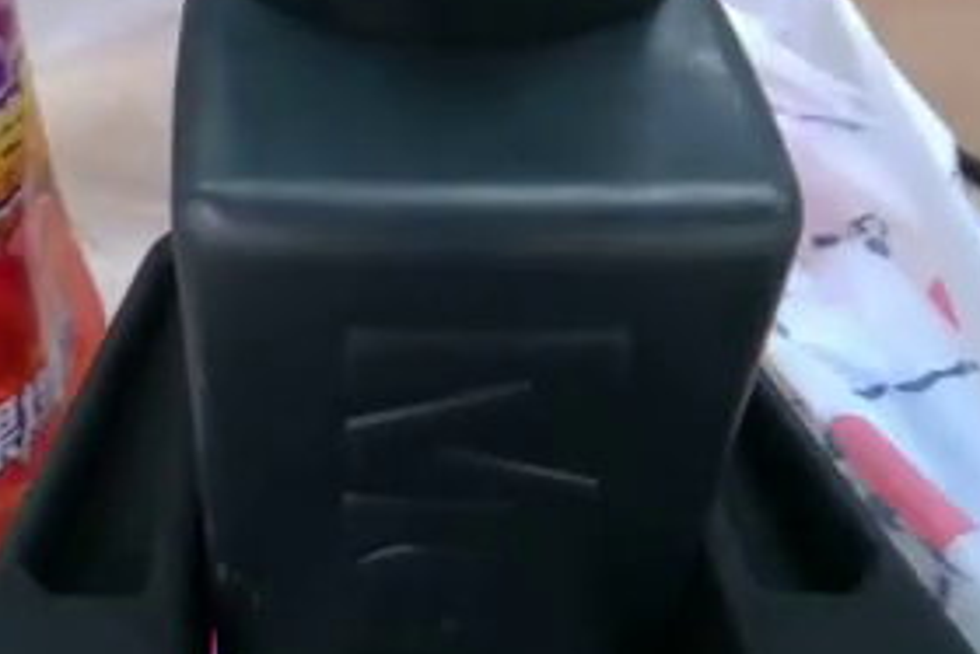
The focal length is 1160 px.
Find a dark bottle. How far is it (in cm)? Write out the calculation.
Pixel: (488, 176)
Opposite edges: (180, 271), (785, 271)
Span in pixels = 785 - 180 = 605 px
Actual span ~ 3.3 cm
Depth = focal length * actual span / span in pixels = 1160 * 3.3 / 605 = 6.3 cm
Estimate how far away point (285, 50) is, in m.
0.070
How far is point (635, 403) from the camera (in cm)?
6.9
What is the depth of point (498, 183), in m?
0.062
